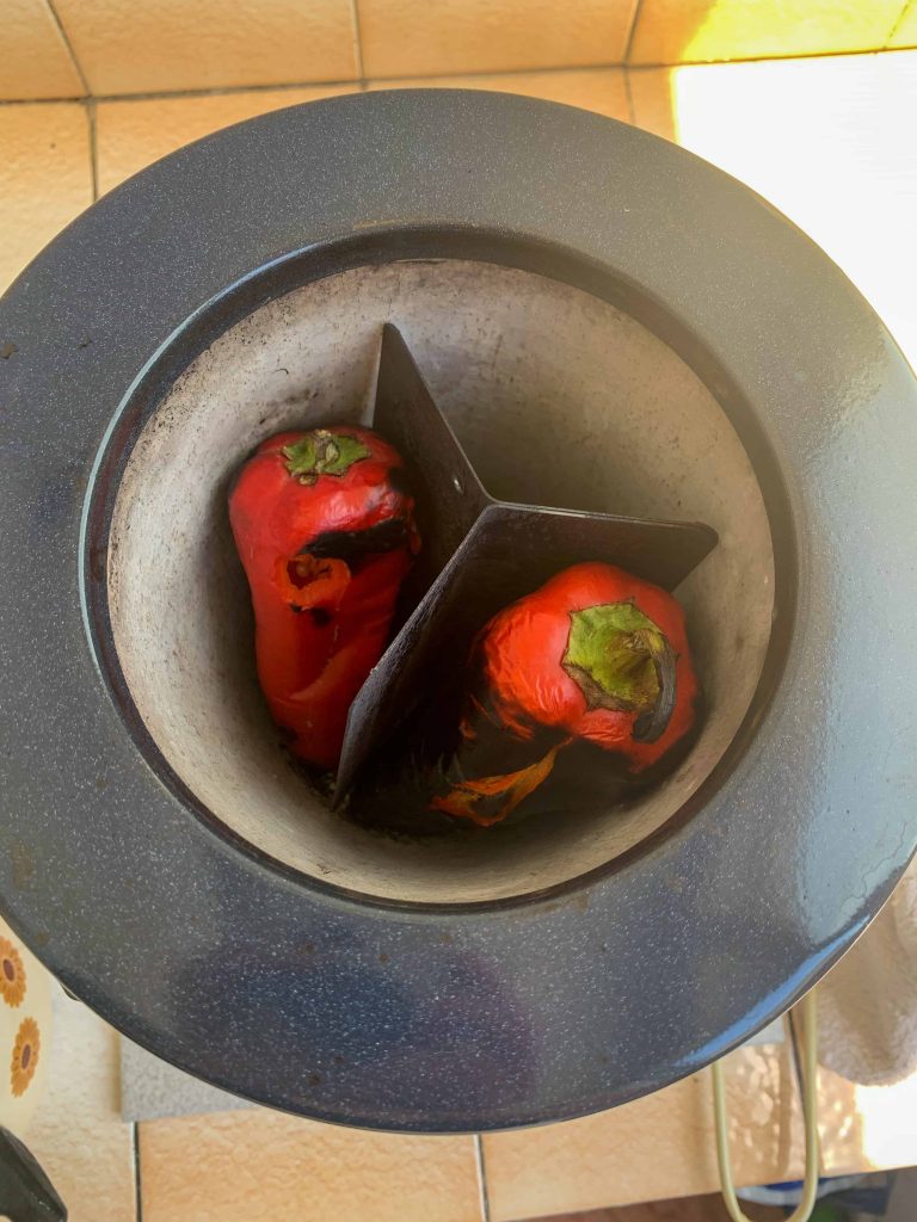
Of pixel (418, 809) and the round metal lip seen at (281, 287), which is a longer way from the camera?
pixel (418, 809)

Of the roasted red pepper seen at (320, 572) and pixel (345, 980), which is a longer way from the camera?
the roasted red pepper seen at (320, 572)

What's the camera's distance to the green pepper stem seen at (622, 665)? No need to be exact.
42 centimeters

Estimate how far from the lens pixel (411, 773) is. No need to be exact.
47 centimeters

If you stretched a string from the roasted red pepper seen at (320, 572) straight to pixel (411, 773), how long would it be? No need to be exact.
7 centimeters

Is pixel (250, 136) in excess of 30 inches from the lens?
no

